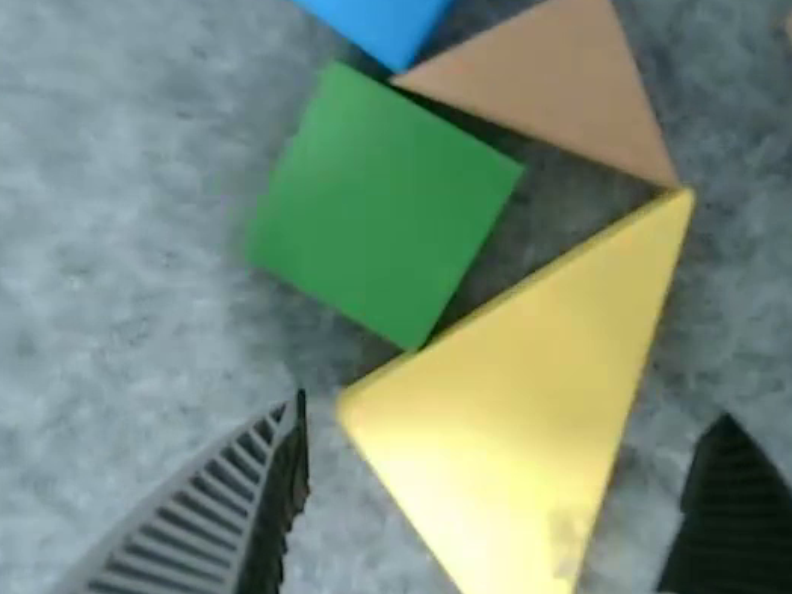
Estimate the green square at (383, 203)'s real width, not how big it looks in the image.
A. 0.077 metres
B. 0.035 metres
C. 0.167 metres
B.
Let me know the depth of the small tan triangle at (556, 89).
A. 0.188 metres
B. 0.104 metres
B.
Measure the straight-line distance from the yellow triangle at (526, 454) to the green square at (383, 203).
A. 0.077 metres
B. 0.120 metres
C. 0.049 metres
C.
